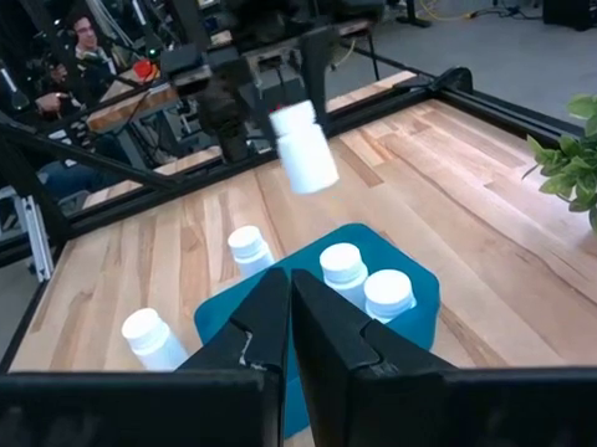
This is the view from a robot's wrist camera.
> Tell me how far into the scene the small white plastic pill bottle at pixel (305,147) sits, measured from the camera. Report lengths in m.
Approx. 0.326 m.
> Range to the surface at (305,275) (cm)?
Approx. 10.1 cm.
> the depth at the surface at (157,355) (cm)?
Approx. 37.2 cm.
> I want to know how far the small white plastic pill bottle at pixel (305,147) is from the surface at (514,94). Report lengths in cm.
Approx. 256.6 cm.
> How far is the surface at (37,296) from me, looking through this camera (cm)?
Approx. 59.4 cm.
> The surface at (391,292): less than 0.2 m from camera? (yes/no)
No.
